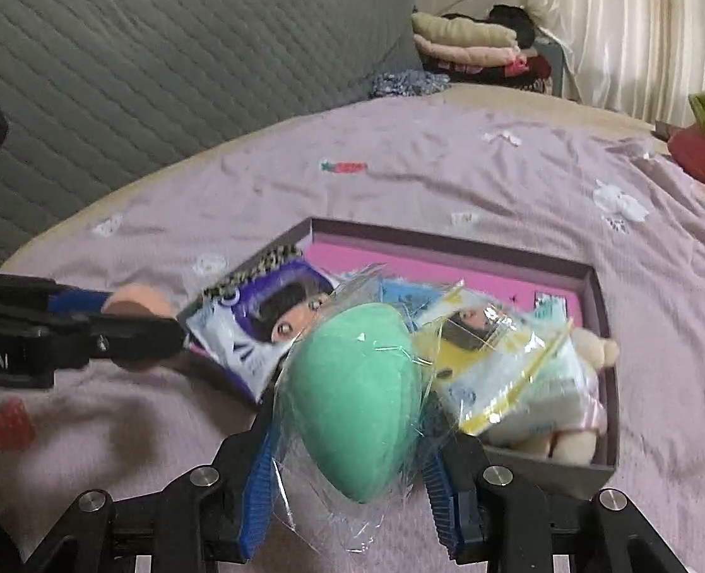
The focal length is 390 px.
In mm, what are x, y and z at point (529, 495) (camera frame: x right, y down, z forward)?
(36, 42, 64)

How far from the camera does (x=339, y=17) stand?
3.594 ft

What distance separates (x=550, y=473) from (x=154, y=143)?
0.81m

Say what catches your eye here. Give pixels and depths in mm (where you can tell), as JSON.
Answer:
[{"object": "grey quilted headboard", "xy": [141, 51], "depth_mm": 587}, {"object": "lilac bedsheet", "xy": [488, 171], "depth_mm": 566}, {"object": "pale plush toy", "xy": [589, 361]}, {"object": "green sponge", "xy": [359, 395], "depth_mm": 99}, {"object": "purple-and-white packet", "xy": [267, 323], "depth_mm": 221}, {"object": "clear wrapper", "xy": [343, 525]}]

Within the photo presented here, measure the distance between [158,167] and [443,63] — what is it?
1.52 metres

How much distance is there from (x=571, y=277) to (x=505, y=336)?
198 mm

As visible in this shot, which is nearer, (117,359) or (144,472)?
(117,359)

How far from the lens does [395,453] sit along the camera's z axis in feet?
0.32

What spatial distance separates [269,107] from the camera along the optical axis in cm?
92.4

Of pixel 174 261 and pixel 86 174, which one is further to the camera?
pixel 86 174

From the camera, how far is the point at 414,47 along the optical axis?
158.9 cm

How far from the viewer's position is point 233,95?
81.7 centimetres

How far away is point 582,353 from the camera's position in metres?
0.21

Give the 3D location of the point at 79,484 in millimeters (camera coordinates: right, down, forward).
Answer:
(-182, 129, 186)

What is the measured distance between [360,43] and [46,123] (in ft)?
3.62

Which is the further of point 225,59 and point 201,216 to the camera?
point 225,59

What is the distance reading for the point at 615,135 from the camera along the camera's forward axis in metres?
0.86

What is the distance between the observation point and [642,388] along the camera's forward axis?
223 millimetres
